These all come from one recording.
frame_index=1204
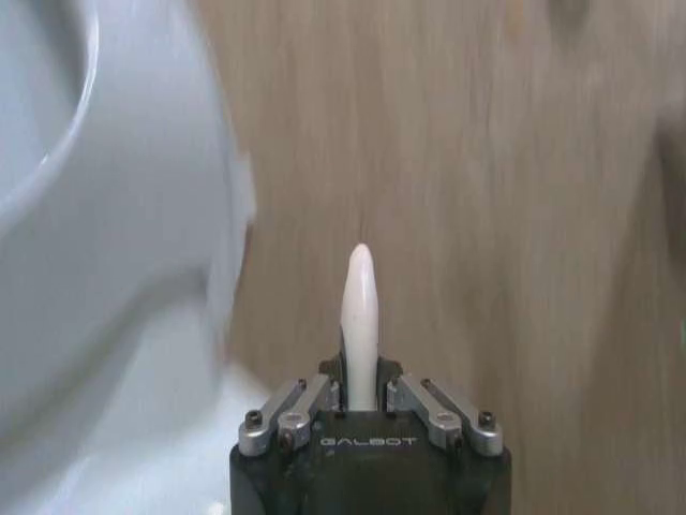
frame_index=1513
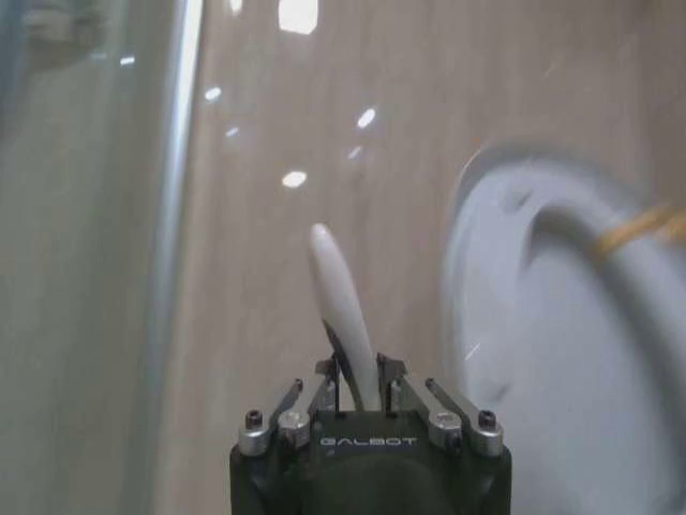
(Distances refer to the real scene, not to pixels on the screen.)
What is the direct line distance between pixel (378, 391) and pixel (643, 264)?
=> 42.2 cm.
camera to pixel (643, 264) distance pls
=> 41.1 cm.
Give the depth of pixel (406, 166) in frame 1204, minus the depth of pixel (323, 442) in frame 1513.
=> 33.1 cm.
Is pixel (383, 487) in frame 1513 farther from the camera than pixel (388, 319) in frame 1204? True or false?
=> False.
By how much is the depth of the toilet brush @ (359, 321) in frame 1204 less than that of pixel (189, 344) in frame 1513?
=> 47.0 cm.
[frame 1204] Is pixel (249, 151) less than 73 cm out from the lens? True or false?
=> True.
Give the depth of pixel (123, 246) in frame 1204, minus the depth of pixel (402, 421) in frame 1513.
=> 8.9 cm.
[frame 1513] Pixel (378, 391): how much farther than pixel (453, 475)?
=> 7.1 cm.
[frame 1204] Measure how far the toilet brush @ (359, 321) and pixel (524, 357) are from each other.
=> 32.5 cm.
